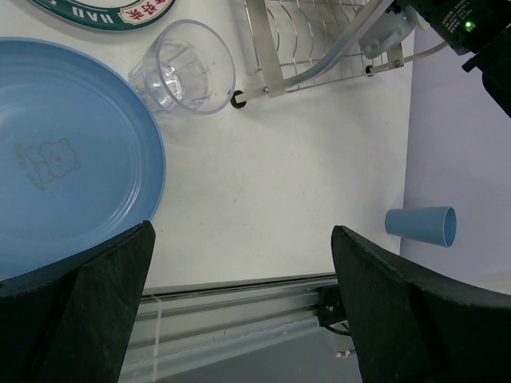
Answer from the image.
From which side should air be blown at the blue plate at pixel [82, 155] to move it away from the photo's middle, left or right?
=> right
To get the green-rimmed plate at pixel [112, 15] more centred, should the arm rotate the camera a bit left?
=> yes
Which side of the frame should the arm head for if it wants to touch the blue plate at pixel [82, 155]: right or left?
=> left
